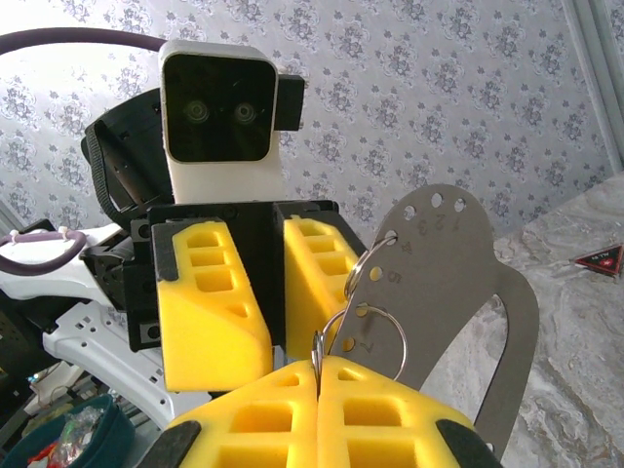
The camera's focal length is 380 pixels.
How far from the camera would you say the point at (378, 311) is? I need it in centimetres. 11.4
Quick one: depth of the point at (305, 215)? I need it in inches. 6.2
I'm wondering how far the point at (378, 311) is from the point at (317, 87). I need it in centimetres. 59.5
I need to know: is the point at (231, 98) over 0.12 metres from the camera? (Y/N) Y
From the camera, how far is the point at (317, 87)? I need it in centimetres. 64.3
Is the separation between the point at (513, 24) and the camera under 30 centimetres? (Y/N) N
